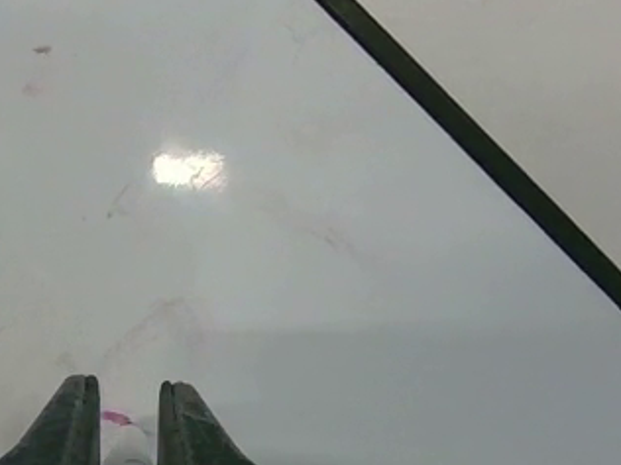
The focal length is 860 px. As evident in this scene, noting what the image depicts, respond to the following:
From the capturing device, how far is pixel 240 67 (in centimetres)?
17.9

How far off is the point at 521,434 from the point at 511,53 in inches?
7.19

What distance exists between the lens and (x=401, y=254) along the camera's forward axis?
0.192 m

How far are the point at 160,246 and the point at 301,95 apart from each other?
4.3cm

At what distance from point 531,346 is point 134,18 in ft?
0.372

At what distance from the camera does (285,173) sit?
183 millimetres

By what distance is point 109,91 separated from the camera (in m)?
0.172

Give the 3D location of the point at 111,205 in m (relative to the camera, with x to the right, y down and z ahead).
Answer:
(-0.042, -0.006, 0.175)

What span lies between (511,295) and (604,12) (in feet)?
0.608

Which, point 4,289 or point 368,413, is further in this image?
point 368,413

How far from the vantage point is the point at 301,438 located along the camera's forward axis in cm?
19.1

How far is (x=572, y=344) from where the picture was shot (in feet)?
0.675

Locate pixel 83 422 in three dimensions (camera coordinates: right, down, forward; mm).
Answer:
(-31, 26, 113)

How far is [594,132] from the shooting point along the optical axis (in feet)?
1.088

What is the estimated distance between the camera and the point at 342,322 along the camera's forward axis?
0.625 ft

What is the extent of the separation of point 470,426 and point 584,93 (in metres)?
0.176

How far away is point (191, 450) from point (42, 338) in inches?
3.27

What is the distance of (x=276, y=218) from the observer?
0.184 metres

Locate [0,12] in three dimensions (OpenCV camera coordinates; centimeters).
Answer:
(-6.2, -4.4, 16.5)
